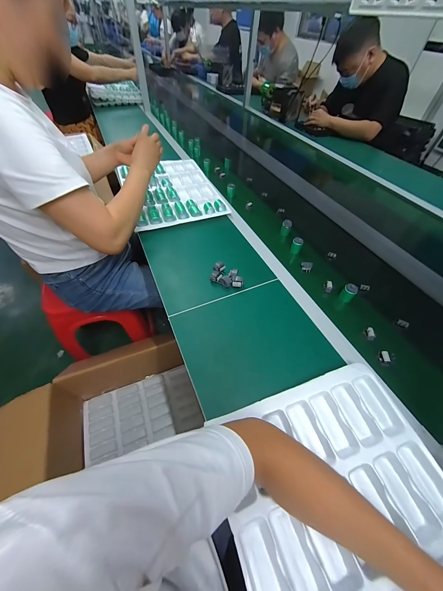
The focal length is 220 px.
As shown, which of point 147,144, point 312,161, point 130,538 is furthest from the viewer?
point 312,161

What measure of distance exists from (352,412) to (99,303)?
0.731 metres

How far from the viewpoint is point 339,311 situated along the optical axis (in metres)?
0.576

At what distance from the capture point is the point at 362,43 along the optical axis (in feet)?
3.532

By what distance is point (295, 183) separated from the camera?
1.058 m

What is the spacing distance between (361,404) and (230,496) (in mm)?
274

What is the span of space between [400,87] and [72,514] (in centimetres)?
196.3

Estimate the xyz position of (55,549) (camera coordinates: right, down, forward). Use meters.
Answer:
(-0.085, 0.131, 0.114)

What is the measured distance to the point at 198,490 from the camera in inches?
7.99

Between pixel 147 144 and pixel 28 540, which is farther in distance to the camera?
pixel 147 144

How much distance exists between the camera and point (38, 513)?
0.124 m

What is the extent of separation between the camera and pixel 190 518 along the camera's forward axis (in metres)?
0.184

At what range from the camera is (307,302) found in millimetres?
539

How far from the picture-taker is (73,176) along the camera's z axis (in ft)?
1.475

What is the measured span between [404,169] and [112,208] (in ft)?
4.789

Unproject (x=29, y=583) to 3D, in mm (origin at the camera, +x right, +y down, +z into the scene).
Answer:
(-89, 133, 102)

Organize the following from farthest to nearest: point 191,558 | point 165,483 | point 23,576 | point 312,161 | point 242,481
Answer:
1. point 312,161
2. point 191,558
3. point 242,481
4. point 165,483
5. point 23,576

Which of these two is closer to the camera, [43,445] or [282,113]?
[43,445]

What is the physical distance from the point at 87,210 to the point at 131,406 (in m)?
0.761

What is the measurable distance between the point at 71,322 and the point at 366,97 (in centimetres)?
194.3

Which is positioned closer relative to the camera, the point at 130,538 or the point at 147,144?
the point at 130,538

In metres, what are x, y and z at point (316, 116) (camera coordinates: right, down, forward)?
(0.555, -1.044, 1.288)

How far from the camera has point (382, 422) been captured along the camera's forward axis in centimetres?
37.9
